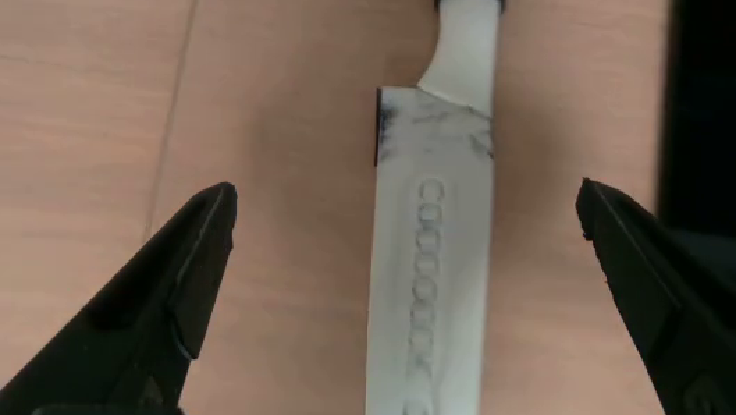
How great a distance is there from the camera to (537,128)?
19.8 centimetres

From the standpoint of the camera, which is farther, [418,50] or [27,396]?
[418,50]

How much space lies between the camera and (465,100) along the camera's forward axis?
0.19 m

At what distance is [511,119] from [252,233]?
0.12 meters

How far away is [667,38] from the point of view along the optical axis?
0.20 m

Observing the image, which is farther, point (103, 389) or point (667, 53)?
point (667, 53)

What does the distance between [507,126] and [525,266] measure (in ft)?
0.20

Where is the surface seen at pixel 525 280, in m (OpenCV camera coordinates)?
(0.066, 0.031, 0.189)

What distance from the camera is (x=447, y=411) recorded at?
0.568 feet

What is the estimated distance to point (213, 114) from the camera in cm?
20.8

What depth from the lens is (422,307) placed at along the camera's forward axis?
17.9 cm

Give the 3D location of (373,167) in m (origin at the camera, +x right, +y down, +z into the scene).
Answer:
(0.002, -0.017, 0.200)

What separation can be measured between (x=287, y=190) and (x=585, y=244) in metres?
0.13

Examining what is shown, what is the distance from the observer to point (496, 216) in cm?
19.3

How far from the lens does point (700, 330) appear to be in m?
0.08

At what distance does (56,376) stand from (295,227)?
0.13 metres
